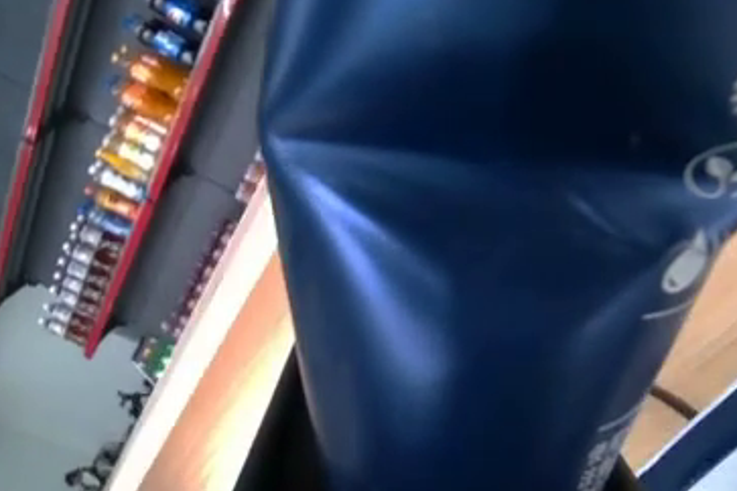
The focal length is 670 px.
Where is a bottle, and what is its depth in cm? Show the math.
Location: (169, 43)
Opposite edges: (129, 18), (193, 60)
Apparent span = √((193 − 129)² + (60 − 18)²) = 77 px
Real span ≈ 21.1 cm
Depth = focal length × real span ÷ apparent span = 670 × 21.1 ÷ 77 = 183.6 cm
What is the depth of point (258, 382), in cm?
48.8
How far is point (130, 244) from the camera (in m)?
2.081
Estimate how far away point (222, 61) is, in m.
1.885
